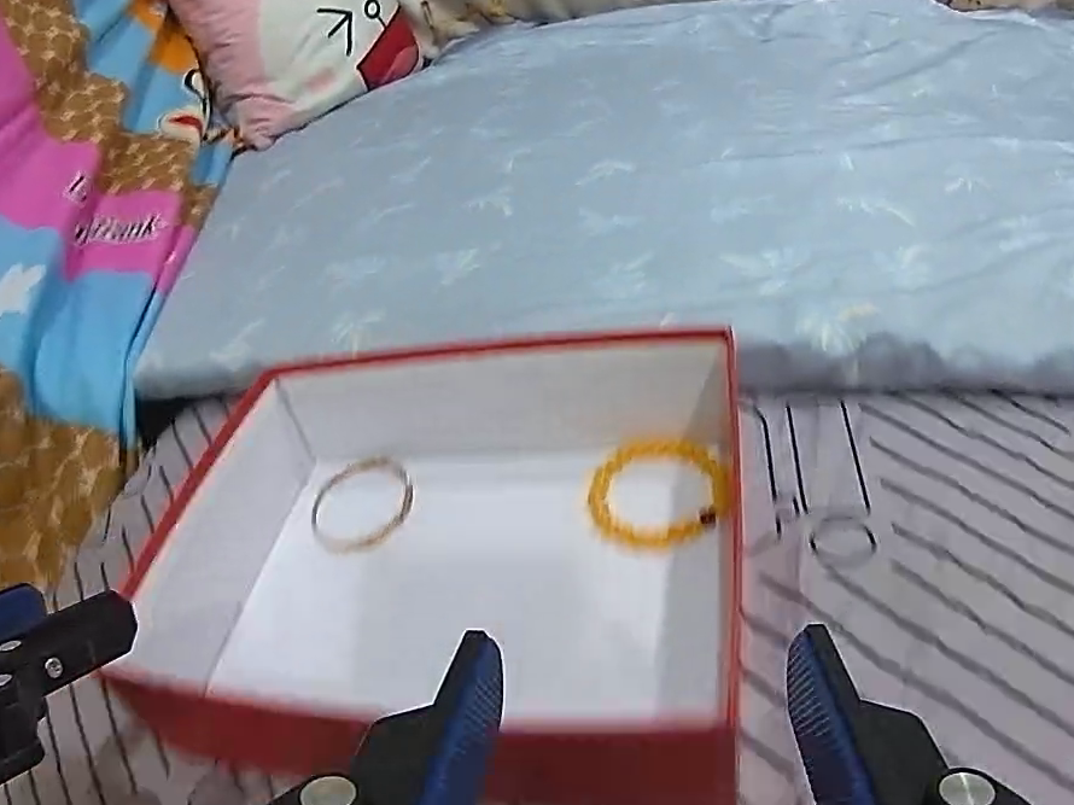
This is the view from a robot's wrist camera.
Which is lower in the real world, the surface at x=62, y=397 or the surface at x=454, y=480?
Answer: the surface at x=454, y=480
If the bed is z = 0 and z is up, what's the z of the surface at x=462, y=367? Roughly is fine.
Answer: 5 centimetres
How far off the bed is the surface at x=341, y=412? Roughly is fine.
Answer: 3 centimetres
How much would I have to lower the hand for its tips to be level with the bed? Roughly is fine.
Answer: 12 centimetres
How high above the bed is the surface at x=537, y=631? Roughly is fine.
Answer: 0 centimetres
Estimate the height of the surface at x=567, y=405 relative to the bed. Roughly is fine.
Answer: 3 centimetres
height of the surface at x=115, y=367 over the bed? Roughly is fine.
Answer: 4 centimetres
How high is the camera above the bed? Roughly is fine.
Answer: 23 centimetres
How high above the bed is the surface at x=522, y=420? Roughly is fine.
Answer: 2 centimetres
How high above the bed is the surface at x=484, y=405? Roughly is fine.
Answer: 3 centimetres
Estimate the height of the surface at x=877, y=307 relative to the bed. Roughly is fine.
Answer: 4 centimetres
